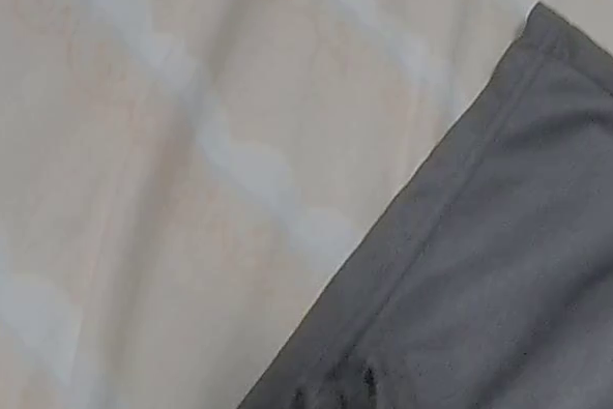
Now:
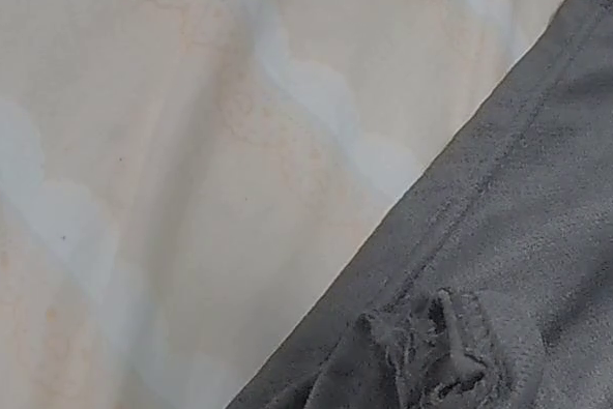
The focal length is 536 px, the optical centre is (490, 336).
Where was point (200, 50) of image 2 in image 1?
[146, 143]
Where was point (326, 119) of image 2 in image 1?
[267, 198]
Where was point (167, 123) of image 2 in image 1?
[118, 216]
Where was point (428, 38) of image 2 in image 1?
[365, 107]
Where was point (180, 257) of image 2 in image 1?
[136, 338]
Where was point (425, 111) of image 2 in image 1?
[363, 179]
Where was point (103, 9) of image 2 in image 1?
[56, 111]
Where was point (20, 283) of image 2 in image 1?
out of view
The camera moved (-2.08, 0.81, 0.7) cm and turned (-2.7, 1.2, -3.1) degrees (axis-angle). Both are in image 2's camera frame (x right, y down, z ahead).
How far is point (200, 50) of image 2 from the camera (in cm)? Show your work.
Match in image 1: (146, 143)
Lens distortion: too large to triangulate
Estimated depth ≈ 11.5 cm
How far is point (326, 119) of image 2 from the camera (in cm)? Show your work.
Match in image 1: (267, 198)
Lens distortion: too large to triangulate
Estimated depth ≈ 13.5 cm
